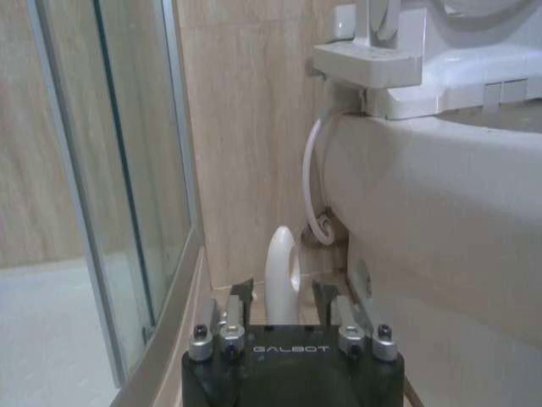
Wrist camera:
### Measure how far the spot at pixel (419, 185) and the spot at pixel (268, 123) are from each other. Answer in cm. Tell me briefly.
~45.8 cm

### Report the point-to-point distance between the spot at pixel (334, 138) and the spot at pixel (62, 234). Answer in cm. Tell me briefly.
Looks like 76.7 cm.

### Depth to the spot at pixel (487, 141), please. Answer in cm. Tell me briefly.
It's about 29.5 cm away.

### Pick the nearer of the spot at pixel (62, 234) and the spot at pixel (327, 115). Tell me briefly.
Should be the spot at pixel (327, 115).

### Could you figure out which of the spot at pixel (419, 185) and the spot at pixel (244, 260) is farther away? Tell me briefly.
Looks like the spot at pixel (244, 260).

